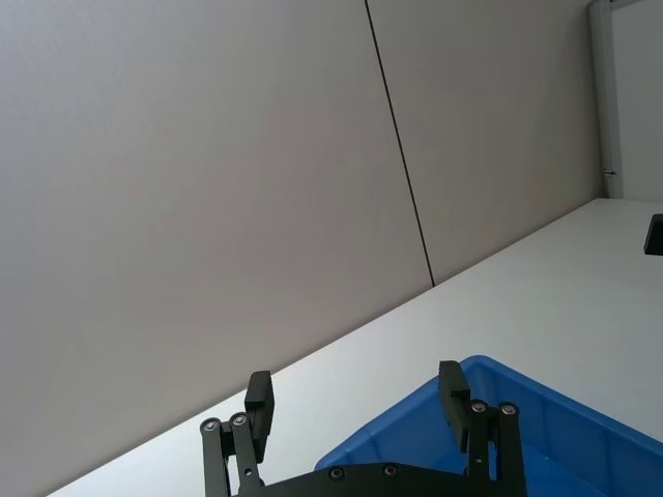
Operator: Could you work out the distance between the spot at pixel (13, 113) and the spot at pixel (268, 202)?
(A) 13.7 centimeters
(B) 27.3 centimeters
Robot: B
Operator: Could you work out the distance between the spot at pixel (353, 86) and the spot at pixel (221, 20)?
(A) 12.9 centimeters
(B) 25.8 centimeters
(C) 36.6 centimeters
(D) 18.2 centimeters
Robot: D
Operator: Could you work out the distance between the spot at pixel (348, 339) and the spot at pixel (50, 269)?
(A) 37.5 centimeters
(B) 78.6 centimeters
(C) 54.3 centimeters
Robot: A
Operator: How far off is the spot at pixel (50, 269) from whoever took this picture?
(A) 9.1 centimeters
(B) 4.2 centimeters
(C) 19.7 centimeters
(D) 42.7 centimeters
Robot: D
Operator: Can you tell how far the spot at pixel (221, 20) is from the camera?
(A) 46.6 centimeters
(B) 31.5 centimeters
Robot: A
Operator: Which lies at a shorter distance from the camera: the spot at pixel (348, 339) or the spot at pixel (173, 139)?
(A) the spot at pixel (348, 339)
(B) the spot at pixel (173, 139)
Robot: B
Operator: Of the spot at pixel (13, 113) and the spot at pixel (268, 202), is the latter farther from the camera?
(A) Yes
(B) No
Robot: A
